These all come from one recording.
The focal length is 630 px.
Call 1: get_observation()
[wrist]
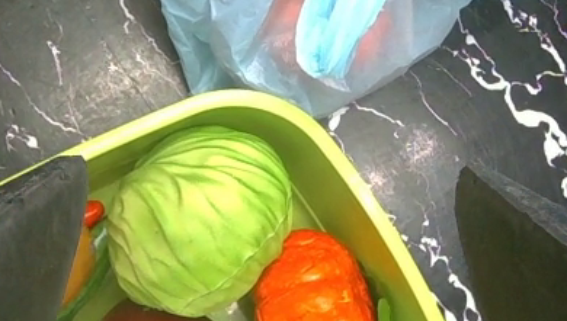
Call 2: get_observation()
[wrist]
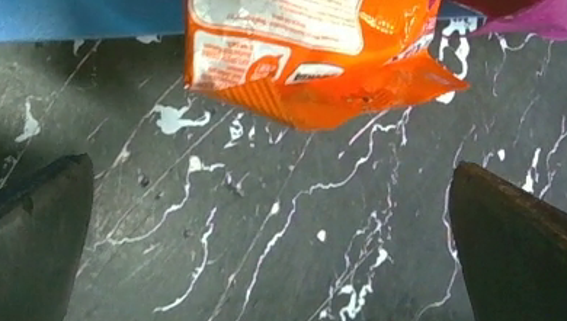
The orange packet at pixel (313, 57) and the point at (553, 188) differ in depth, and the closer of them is the orange packet at pixel (313, 57).
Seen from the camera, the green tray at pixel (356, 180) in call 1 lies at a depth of 327mm.
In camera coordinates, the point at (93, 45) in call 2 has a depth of 194mm.
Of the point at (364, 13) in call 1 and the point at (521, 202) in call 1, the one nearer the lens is the point at (521, 202) in call 1.
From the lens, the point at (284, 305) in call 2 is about 249mm away.
